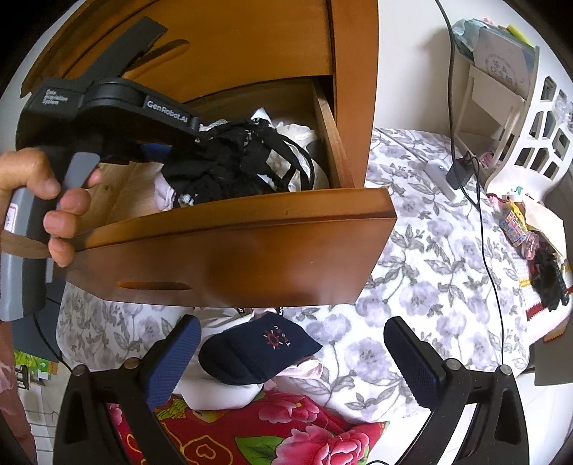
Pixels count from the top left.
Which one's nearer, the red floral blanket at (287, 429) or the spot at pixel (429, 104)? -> red floral blanket at (287, 429)
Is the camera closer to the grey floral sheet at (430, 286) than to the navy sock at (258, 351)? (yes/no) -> No.
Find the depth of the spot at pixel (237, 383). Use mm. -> 205
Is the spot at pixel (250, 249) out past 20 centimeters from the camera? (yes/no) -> No.
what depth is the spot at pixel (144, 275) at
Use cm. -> 15.0
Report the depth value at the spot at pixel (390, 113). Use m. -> 0.503
